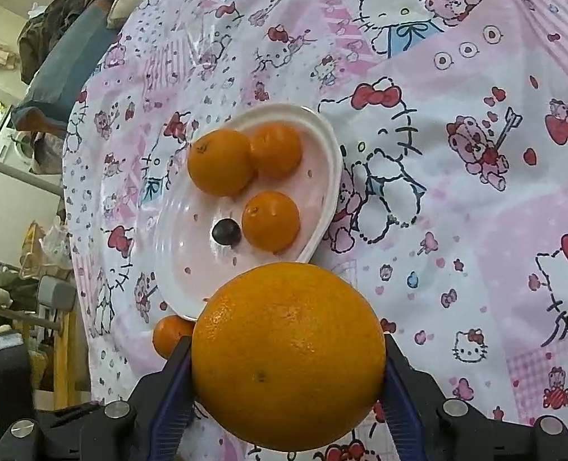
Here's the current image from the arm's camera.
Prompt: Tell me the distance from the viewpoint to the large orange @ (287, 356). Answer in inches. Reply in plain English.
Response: 3.5 inches from the camera.

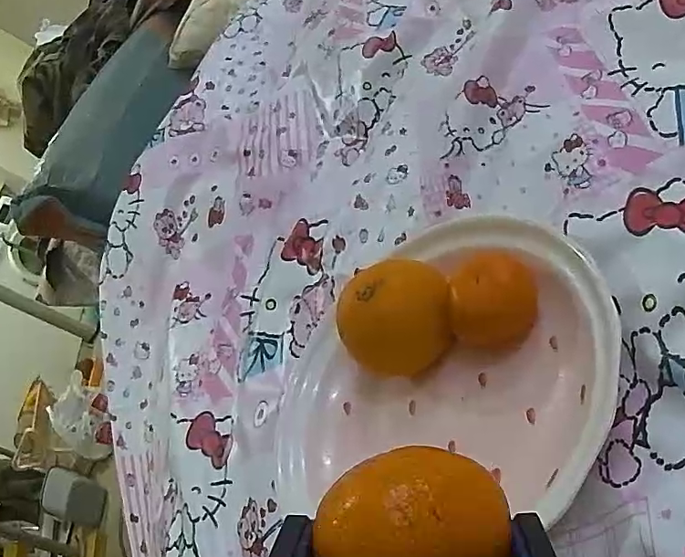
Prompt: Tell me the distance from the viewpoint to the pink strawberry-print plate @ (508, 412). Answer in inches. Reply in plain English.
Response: 9.7 inches from the camera.

